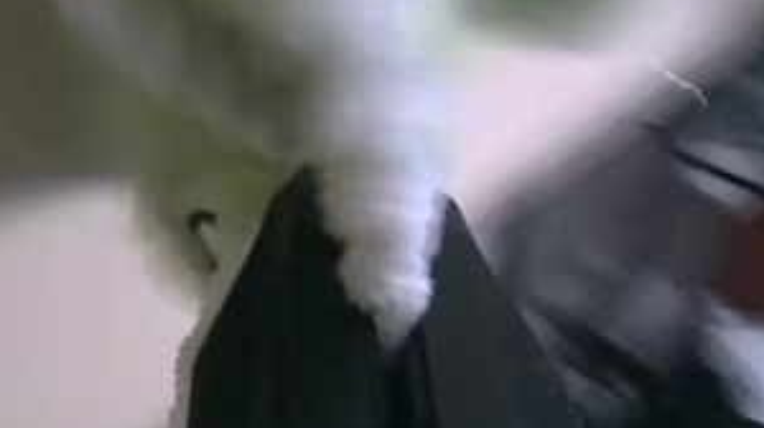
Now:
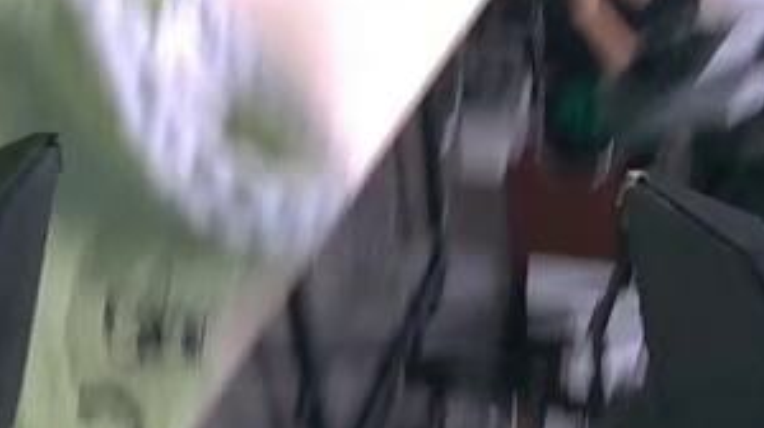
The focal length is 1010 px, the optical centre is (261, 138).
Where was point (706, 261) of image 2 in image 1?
on the gripper
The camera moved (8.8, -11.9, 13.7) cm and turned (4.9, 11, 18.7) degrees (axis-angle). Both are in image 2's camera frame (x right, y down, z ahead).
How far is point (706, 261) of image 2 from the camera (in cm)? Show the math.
In image 1: it moves with the camera, so can't triangulate
Depth ≈ 10.5 cm
